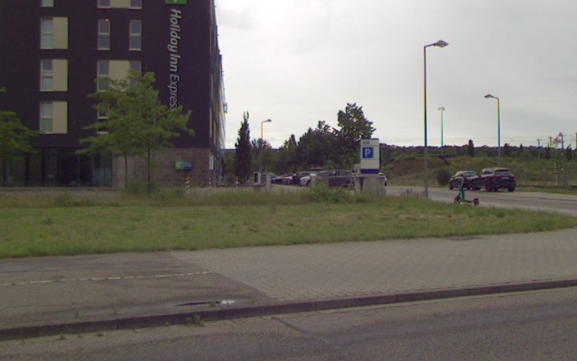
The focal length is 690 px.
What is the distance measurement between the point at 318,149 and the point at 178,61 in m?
16.1

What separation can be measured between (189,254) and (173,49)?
43178 millimetres

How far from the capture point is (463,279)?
312 inches

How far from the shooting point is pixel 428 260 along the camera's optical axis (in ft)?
30.1

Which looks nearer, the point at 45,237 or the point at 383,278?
the point at 383,278

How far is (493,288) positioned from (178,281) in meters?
3.46

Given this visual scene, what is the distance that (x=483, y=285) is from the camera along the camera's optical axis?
7.81 meters

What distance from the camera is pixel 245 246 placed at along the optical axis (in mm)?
10345

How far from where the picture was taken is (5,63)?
5016 centimetres

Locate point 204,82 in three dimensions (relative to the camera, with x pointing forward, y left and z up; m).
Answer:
(51.45, 6.35, 7.09)

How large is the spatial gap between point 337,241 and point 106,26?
144ft

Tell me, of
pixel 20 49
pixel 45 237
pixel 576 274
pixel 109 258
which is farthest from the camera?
pixel 20 49

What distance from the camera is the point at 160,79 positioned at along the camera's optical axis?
51.1 meters

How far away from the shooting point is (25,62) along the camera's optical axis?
165 feet

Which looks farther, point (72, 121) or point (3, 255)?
point (72, 121)

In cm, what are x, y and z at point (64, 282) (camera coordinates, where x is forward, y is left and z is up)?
(733, 237, -103)

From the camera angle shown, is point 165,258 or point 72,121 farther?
point 72,121

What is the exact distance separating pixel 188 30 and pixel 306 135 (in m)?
24.4

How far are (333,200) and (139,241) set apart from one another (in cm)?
1426

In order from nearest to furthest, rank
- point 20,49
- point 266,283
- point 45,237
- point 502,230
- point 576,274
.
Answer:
point 266,283
point 576,274
point 45,237
point 502,230
point 20,49

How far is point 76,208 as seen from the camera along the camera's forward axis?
19948mm

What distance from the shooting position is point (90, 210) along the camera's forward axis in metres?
19.5

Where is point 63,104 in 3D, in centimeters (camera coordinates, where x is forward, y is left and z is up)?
(5053, 1653, 536)
